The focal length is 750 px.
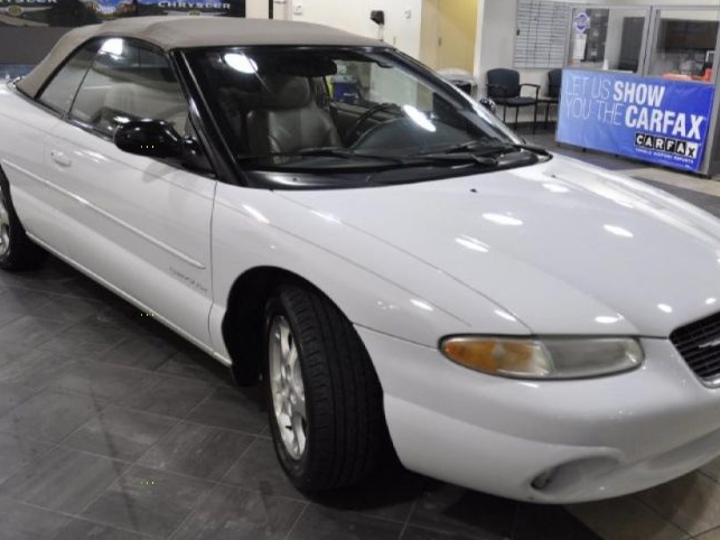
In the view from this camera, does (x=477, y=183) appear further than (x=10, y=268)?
No

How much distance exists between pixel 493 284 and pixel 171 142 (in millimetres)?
1191

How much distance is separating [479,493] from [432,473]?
0.45 meters

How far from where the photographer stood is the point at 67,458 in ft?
7.89

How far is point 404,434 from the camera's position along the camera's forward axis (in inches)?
73.1

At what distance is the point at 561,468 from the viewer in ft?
5.81

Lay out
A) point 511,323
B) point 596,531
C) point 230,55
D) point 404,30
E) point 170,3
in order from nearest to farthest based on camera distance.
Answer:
point 511,323
point 596,531
point 230,55
point 170,3
point 404,30

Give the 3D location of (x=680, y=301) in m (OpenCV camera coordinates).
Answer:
(0.79, 0.08, 1.86)

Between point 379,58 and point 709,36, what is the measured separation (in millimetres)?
6032

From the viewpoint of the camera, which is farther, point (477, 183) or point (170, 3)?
point (170, 3)

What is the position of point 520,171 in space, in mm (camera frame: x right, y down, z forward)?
(547, -335, 2567)

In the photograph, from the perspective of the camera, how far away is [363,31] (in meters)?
13.3

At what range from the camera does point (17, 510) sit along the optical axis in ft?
7.07

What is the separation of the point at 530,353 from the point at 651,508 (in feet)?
2.84

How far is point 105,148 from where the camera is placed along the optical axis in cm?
285

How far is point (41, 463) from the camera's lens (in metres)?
2.38

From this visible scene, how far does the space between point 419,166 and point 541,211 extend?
1.48 feet

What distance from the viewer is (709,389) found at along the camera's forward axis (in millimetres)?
1816

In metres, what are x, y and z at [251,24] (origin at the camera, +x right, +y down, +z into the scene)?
(-0.44, -0.99, 3.03)

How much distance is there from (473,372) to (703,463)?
75cm

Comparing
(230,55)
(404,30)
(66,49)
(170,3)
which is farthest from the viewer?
(404,30)

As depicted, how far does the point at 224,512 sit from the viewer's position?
2157mm
